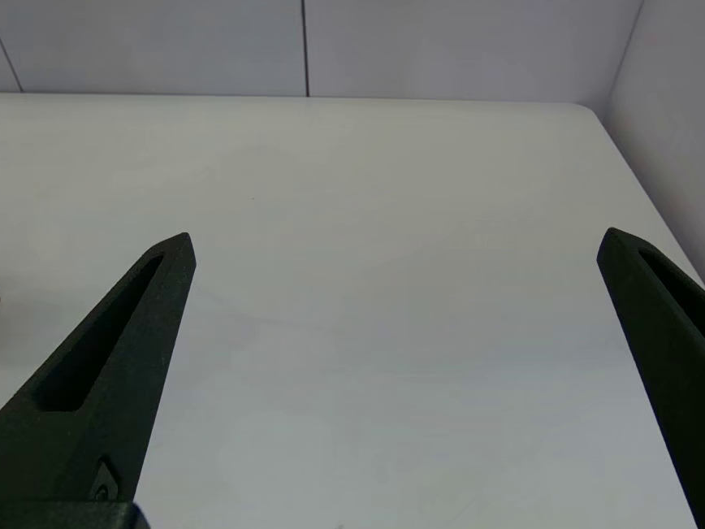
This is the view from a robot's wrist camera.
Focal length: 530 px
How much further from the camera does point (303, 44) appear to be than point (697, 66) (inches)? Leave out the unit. 5.8
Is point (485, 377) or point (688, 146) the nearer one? point (485, 377)
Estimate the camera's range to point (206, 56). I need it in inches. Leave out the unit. 28.6
